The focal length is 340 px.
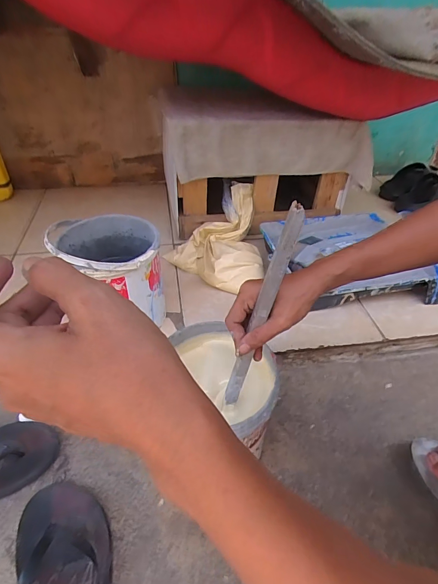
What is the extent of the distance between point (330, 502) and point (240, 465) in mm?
465

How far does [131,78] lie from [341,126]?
1.693 feet

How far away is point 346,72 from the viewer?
2.116 feet

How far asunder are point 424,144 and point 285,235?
1.380 m

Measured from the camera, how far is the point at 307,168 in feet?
2.764

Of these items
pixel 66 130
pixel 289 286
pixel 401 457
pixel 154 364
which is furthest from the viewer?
pixel 66 130

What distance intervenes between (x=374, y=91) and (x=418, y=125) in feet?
2.429

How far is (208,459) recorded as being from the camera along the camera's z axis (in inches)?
5.17

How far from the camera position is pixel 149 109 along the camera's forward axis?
3.079ft

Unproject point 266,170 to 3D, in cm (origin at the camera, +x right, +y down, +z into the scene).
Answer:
(11.3, -29.0, 81.5)

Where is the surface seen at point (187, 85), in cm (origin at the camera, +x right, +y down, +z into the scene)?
(-7.7, -50.3, 83.2)

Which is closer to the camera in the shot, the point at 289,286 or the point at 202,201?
the point at 289,286

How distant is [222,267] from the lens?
74.7 centimetres

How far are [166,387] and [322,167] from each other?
0.844 m

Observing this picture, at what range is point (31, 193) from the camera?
1.038 metres

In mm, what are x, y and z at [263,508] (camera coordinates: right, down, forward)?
(17, 82, 129)

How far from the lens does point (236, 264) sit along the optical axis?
2.465 feet

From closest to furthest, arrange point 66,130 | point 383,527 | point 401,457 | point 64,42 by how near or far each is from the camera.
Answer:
point 383,527
point 401,457
point 64,42
point 66,130

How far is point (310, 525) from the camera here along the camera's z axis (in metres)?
0.141

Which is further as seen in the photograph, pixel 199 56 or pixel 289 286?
pixel 199 56

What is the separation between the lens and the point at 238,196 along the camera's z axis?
868mm

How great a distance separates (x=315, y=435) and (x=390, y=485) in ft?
0.413

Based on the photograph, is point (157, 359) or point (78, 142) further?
point (78, 142)
